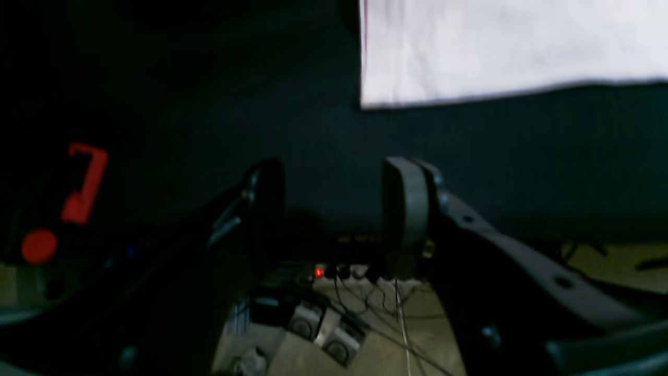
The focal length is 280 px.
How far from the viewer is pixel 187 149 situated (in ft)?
0.674

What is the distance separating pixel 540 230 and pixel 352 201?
0.331ft

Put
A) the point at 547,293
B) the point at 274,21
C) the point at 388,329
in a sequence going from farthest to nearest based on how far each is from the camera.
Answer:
the point at 388,329 > the point at 274,21 > the point at 547,293

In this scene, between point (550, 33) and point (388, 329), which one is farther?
point (388, 329)

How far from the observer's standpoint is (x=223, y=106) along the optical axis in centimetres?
20.1

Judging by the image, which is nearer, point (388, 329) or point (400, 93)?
point (400, 93)

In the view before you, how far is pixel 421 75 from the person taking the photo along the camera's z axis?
0.165 meters

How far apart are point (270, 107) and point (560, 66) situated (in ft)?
0.554

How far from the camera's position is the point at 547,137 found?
0.486 feet

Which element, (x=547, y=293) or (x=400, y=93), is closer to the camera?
(x=547, y=293)

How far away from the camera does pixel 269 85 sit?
194 millimetres

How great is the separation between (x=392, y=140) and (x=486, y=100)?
0.182 feet

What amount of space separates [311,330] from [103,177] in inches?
31.61

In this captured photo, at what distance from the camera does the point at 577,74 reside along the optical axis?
145 millimetres

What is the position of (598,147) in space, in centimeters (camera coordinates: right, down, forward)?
(13.2, -2.2, 14.2)

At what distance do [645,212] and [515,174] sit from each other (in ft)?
0.206

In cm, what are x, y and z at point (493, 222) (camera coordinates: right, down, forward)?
(8.3, 1.7, 15.2)

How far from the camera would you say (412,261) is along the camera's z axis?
9.2cm

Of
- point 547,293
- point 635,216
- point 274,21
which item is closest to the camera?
point 547,293

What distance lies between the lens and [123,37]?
0.714 ft

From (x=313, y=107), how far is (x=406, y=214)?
121 millimetres

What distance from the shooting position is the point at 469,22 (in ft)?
0.528

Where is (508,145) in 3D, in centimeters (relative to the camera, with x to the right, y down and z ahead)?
(9.2, -2.4, 15.3)
